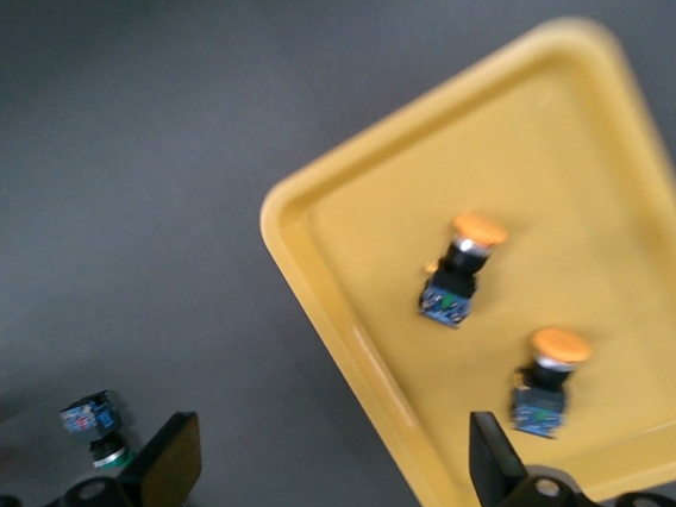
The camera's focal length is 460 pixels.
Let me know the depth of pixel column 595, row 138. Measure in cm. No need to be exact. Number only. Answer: 31
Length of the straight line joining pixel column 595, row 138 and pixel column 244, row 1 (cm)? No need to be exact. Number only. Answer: 27
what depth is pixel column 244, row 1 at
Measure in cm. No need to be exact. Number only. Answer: 35
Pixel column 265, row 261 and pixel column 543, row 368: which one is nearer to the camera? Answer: pixel column 543, row 368
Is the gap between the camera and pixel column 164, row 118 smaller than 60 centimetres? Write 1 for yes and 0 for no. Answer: 1
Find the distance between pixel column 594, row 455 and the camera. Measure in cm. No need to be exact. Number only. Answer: 36
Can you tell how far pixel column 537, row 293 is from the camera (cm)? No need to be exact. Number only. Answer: 35
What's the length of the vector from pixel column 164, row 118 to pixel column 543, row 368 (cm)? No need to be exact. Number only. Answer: 36
